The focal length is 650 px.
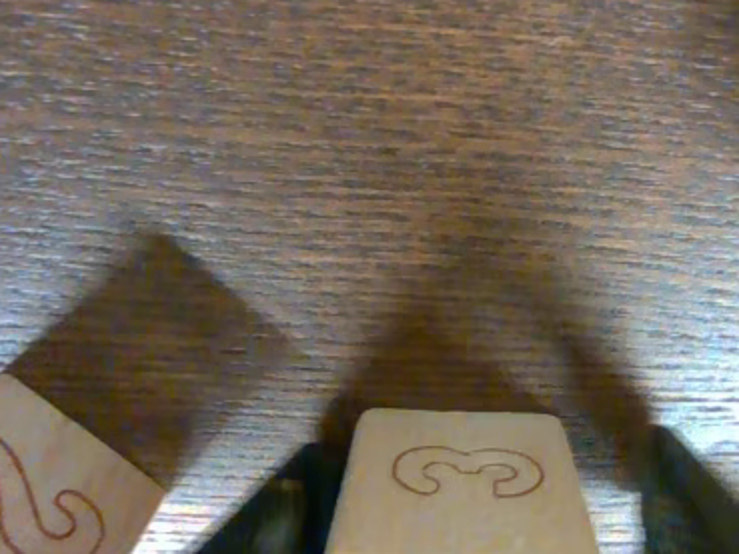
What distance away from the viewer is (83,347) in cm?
10.0

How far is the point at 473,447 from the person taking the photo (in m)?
0.086

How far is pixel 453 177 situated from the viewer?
3.33 inches

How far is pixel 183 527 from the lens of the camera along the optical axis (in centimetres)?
10.8

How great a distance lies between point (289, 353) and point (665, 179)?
5.7 centimetres

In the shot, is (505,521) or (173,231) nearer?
(505,521)

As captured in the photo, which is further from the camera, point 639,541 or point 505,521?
point 639,541

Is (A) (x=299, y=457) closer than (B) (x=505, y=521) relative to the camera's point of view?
No

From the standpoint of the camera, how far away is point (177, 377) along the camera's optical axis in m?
0.099

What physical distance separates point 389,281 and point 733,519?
5.1cm

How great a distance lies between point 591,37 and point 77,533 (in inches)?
3.59

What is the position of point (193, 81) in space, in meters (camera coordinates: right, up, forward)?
(-0.022, 0.025, 0.085)

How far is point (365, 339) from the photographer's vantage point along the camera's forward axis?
0.094 m

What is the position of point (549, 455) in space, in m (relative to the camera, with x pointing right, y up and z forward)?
(0.024, -0.023, 0.084)

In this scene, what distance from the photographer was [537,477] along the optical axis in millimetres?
79

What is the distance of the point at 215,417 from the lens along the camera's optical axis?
10.1 cm

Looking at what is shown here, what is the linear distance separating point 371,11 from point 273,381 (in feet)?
0.174

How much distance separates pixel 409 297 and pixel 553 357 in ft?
0.073

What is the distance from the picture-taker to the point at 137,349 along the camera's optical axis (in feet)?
0.324

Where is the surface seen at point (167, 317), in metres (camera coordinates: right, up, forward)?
(-0.028, -0.005, 0.097)

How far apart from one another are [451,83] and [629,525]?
0.239 ft
